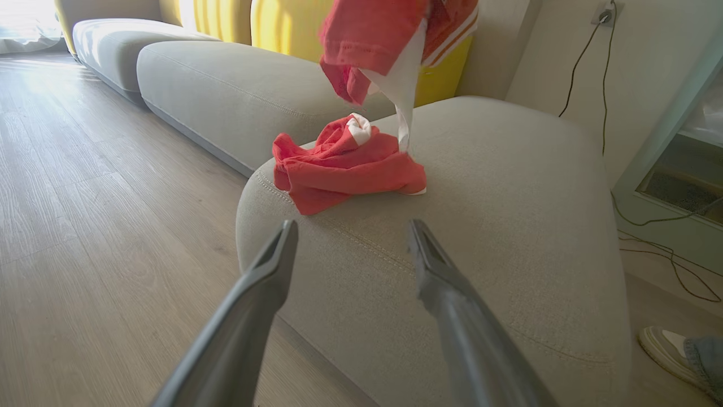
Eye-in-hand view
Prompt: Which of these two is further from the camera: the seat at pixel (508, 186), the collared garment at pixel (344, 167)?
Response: The seat

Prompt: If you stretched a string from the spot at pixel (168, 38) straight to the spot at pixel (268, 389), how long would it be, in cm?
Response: 164.7 centimetres

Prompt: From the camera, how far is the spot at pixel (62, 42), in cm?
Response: 245.1 centimetres

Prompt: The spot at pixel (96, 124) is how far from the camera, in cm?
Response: 125.5 centimetres

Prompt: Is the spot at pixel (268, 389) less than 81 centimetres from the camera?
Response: Yes

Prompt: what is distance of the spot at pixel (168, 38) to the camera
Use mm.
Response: 1354 millimetres

